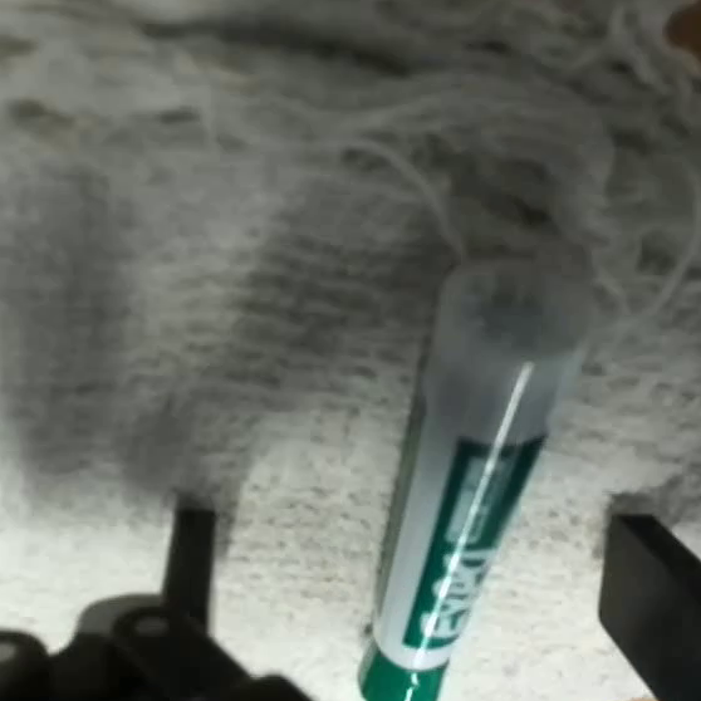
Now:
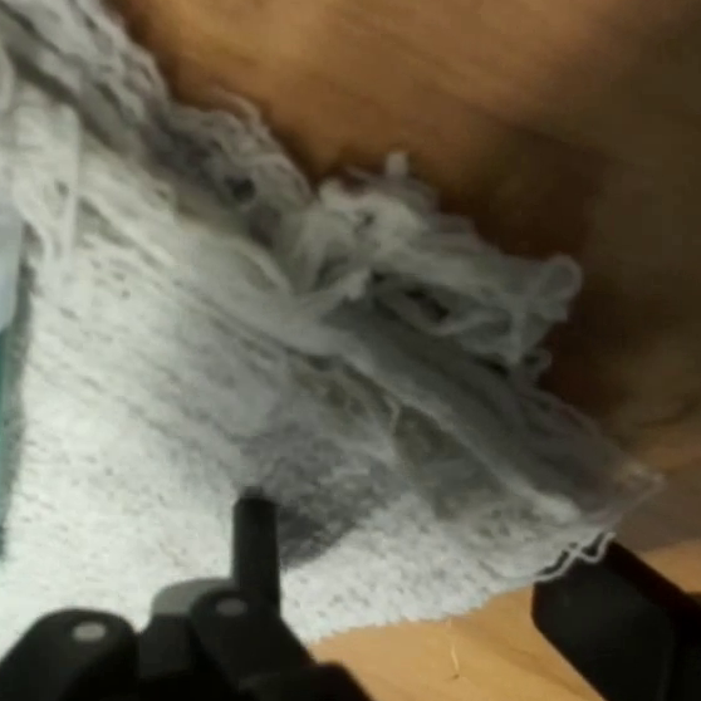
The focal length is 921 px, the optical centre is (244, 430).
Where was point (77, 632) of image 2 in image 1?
on the gripper
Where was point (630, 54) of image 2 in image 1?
out of view
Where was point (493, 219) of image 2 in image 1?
out of view
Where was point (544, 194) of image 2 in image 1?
out of view
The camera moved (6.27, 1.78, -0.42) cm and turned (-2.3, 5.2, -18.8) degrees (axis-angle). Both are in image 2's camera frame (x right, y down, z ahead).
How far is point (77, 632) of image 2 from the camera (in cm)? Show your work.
Same point in image 1: it moves with the camera, so can't triangulate
Depth by eye ~ 11.5 cm
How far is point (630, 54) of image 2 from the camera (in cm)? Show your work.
Same point in image 1: out of view, so can't triangulate
Depth by eye ~ 9.6 cm
